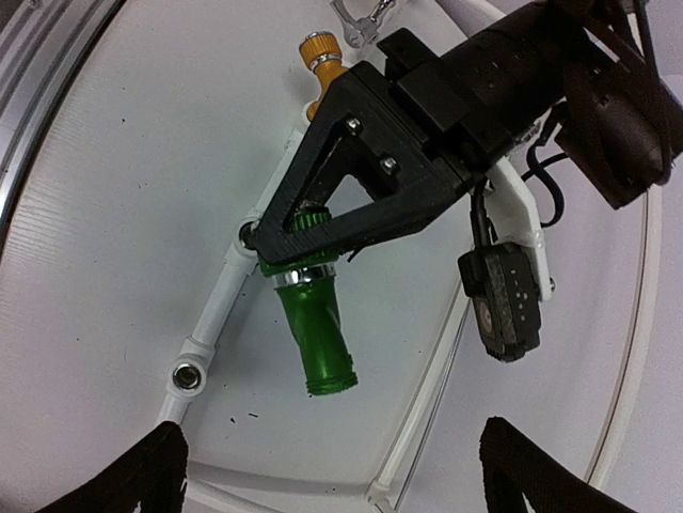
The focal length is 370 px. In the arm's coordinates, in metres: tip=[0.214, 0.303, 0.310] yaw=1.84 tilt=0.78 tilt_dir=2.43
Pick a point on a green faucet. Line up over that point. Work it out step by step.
Green faucet: at (316, 331)
Where the gripper would land: (140, 295)
Offset right in the picture ≈ 0.030 m
Offset up in the picture ≈ 0.016 m, ignoring height (the point only appears below the landing spot because of the viewpoint)
Picture right, in the arm's axes = (cos(yaw), sin(yaw)) = (cos(1.84), sin(1.84)) = (-0.266, 0.964)
Picture up, in the arm's axes = (-sin(yaw), cos(yaw)) = (-0.964, -0.266)
Move = offset right × picture right + offset up × picture up = 0.030 × (-0.266, 0.964) + 0.016 × (-0.964, -0.266) = (-0.023, 0.025) m
Goal = tip + move = (0.214, 0.303) + (-0.023, 0.025) = (0.191, 0.328) m
Length of the move = √((-0.023)² + 0.025²) = 0.034 m
Lined up before the move (within 0.02 m)? 0.034 ≥ 0.02, so no
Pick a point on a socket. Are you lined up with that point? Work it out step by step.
Socket: at (188, 375)
Where the gripper would land: (140, 295)
Offset right in the picture ≈ 0.031 m
Offset up in the picture ≈ -0.072 m
Picture right, in the arm's axes = (cos(yaw), sin(yaw)) = (cos(1.84), sin(1.84)) = (-0.266, 0.964)
Picture up, in the arm's axes = (-sin(yaw), cos(yaw)) = (-0.964, -0.266)
Move = offset right × picture right + offset up × picture up = 0.031 × (-0.266, 0.964) + (-0.072) × (-0.964, -0.266) = (0.061, 0.049) m
Goal = tip + move = (0.214, 0.303) + (0.061, 0.049) = (0.275, 0.352) m
Length of the move = √(0.061² + 0.049²) = 0.078 m
Lined up (within 0.02 m)? 0.078 ≥ 0.02, so no
